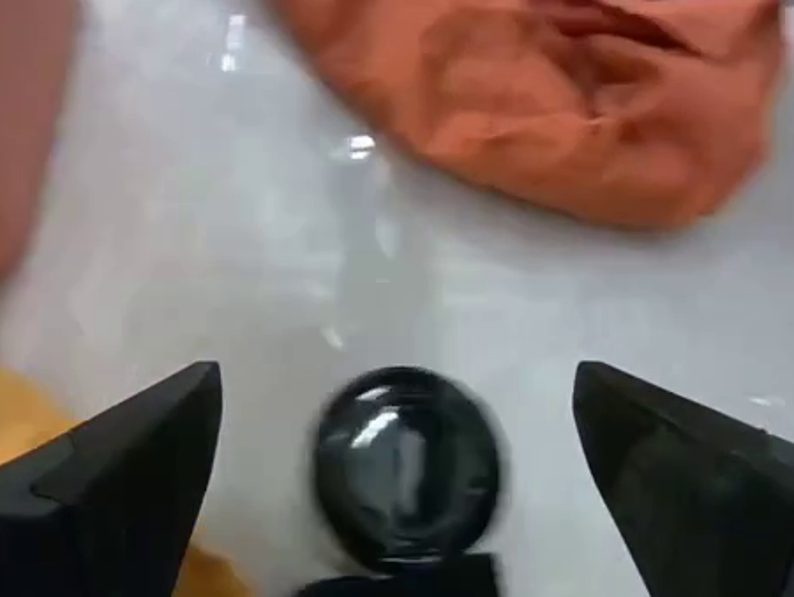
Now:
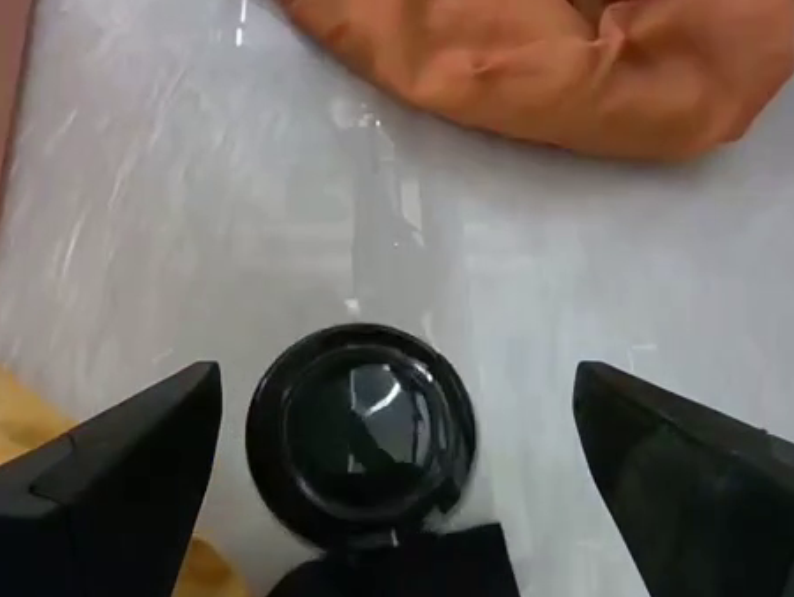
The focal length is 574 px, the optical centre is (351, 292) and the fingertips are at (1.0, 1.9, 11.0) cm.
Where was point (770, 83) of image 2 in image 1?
[742, 168]
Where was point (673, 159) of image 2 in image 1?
[657, 228]
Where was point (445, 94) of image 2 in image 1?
[457, 153]
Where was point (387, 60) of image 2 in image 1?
[405, 118]
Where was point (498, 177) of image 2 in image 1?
[500, 232]
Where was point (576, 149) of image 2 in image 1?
[575, 213]
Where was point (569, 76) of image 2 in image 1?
[571, 149]
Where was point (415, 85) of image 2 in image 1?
[430, 143]
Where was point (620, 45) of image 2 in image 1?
[619, 127]
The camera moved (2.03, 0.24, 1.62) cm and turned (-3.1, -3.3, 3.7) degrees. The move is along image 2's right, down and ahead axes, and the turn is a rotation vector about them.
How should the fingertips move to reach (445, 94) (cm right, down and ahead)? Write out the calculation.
Match in image 1: (457, 153)
Lens distortion: small
Without the rotation = (457, 153) rotated by (3.1, 3.3, -3.7) degrees = (483, 110)
Parallax in x = 483 - 445 = 38 px
Pixels from centre = 483 - 351 = 132 px
Depth = (focal length * move right - pixels from centre * move ahead) / parallax = (574 * 2.03 - 132 * 1.62) / 38 = (1165.22 - 213.84) / 38 = 951.38 / 38 = 25.0 cm
Right of the camera = (x - centre x) * depth / focal length = (445 - 351) * 25.0 / 574 = 4.1 cm
Down from the camera = (y - centre y) * depth / focal length = (94 - 292) * 25.0 / 574 = -8.6 cm
Offset = (right, down, depth) - fingertips = (4.1, -8.6, 25.0) - (1.0, 1.9, 11.0) = (3.1, -10.5, 14.0) cm
Between the fingers? no
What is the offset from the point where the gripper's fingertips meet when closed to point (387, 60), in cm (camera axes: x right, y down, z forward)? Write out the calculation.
Match in image 1: (405, 118)
Lens distortion: small
Without the rotation = (405, 118) rotated by (3.1, 3.3, -3.7) degrees = (427, 78)
Parallax in x = 427 - 387 = 40 px
Pixels from centre = 427 - 351 = 76 px
Depth = (focal length * move right - pixels from centre * move ahead) / parallax = (574 * 2.03 - 76 * 1.62) / 40 = (1165.22 - 123.12) / 40 = 1042.1 / 40 = 26.1 cm
Right of the camera = (x - centre x) * depth / focal length = (387 - 351) * 26.1 / 574 = 1.6 cm
Down from the camera = (y - centre y) * depth / focal length = (60 - 292) * 26.1 / 574 = -10.5 cm
Offset = (right, down, depth) - fingertips = (1.6, -10.5, 26.1) - (1.0, 1.9, 11.0) = (0.6, -12.4, 15.1) cm
Between the fingers? no
